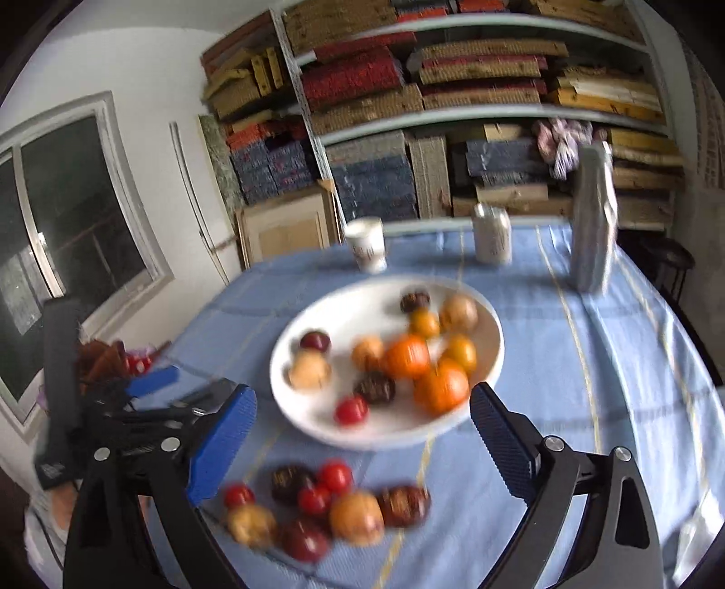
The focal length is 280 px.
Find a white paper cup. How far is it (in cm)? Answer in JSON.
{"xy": [367, 244], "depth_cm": 48.8}
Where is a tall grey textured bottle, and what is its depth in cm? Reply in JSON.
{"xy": [594, 217], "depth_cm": 25.2}
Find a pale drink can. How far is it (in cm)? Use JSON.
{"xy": [491, 238], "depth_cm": 39.9}
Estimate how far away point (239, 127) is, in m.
1.306
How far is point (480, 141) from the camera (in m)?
0.990
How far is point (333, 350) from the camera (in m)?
0.345
